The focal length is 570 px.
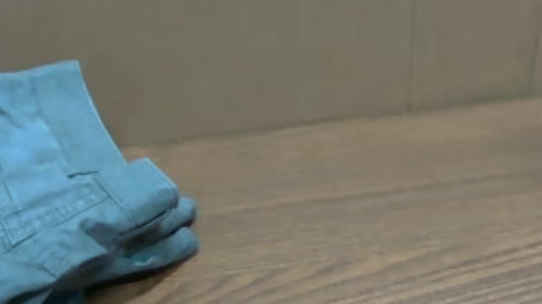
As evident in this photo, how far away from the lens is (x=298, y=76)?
0.614 meters

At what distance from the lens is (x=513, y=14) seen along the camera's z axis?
618mm

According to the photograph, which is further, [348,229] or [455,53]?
[455,53]

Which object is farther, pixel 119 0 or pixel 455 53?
pixel 455 53

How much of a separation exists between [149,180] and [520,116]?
0.417m

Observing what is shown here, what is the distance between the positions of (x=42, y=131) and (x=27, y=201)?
0.098m

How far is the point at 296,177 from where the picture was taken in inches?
20.65

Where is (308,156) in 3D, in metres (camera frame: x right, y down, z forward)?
(0.037, 0.005, 0.561)

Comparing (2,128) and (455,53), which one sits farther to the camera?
(455,53)

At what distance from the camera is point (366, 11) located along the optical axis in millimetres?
594

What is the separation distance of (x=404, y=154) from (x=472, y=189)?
85 mm

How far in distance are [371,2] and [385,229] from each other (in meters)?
0.261

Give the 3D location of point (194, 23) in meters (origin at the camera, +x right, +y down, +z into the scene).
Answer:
(-0.075, -0.126, 0.576)

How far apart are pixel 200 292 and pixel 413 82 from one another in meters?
0.367

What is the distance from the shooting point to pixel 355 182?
0.505 m

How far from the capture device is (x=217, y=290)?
383 millimetres

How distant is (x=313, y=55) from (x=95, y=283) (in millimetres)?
332

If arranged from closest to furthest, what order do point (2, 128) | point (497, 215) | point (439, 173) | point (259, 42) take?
1. point (2, 128)
2. point (497, 215)
3. point (439, 173)
4. point (259, 42)

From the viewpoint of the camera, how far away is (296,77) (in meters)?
0.614

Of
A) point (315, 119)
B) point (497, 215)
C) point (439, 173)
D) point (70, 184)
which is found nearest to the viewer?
point (70, 184)

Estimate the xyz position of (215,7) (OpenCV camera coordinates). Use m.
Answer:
(-0.054, -0.140, 0.572)

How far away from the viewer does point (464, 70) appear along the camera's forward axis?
63.7 cm

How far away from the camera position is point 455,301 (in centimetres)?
35.5
